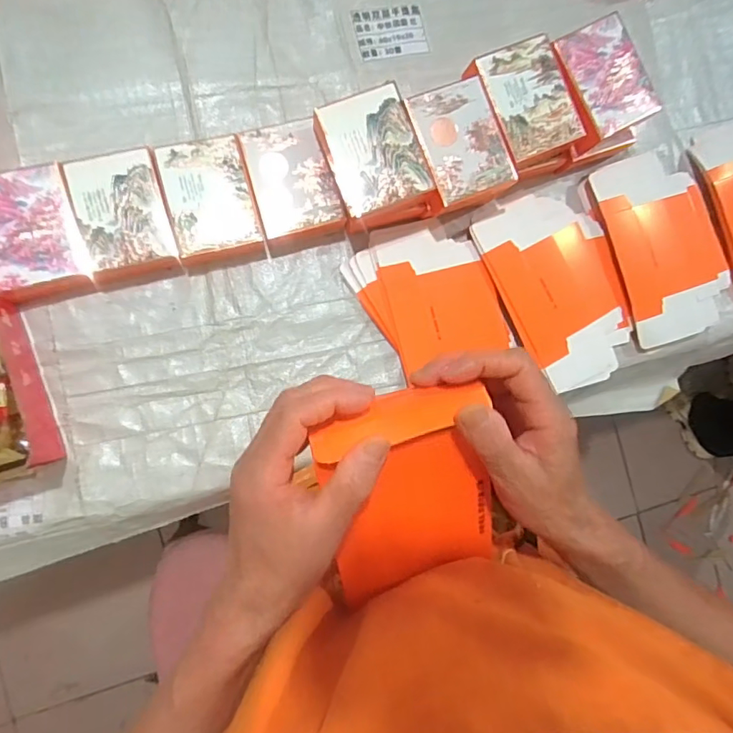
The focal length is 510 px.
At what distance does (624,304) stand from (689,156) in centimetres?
25.1

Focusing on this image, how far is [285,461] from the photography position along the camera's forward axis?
245 mm

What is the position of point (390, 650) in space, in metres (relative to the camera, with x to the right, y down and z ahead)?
(0.011, 0.126, 0.230)

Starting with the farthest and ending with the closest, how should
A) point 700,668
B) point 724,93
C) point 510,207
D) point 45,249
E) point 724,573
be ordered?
point 724,573 → point 724,93 → point 510,207 → point 45,249 → point 700,668

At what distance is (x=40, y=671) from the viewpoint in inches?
47.87

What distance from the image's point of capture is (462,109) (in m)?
0.59

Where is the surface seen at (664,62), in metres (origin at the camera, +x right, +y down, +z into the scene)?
(0.432, -0.441, 0.735)

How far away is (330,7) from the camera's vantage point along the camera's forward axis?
2.168 feet

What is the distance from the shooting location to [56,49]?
60.8 centimetres

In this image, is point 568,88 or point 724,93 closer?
point 568,88

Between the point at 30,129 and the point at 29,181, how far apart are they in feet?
0.30

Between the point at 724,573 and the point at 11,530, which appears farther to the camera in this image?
the point at 724,573

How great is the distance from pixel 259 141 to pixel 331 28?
19.7 centimetres

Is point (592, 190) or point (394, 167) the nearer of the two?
point (394, 167)

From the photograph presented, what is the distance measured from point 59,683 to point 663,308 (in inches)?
58.66

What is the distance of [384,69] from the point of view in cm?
66.6

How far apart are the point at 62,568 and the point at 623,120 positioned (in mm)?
1422

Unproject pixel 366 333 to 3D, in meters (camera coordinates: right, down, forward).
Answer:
(0.000, -0.044, 0.666)

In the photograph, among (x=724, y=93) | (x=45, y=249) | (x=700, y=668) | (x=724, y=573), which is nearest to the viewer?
(x=700, y=668)

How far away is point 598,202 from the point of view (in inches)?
27.35

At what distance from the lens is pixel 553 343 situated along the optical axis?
2.239 ft

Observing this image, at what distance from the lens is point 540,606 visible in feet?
0.82

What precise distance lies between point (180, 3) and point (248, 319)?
1.337 ft
